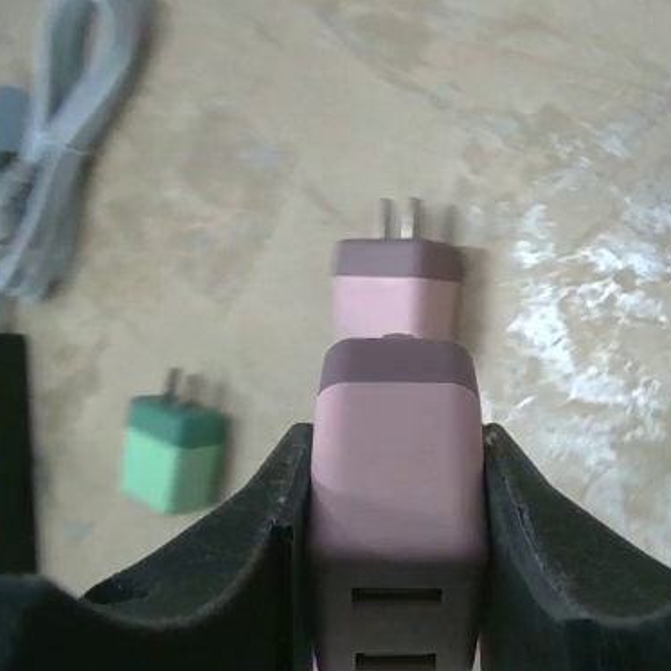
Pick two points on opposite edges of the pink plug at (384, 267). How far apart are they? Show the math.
Real span ~ 4.6 cm
Endpoints: (335, 267), (463, 269)
Apparent span = sqrt((463 - 335)**2 + (269 - 267)**2) = 128 px
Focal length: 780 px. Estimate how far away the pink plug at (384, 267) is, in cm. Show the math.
Depth = focal length * real span / apparent span = 780 * 4.6 / 128 = 28.0 cm
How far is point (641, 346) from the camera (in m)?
0.248
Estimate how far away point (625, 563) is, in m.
0.082
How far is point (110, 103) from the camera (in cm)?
40.1
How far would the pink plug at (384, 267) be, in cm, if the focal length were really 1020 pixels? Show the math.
Depth = focal length * real span / apparent span = 1020 * 4.6 / 128 = 36.7 cm
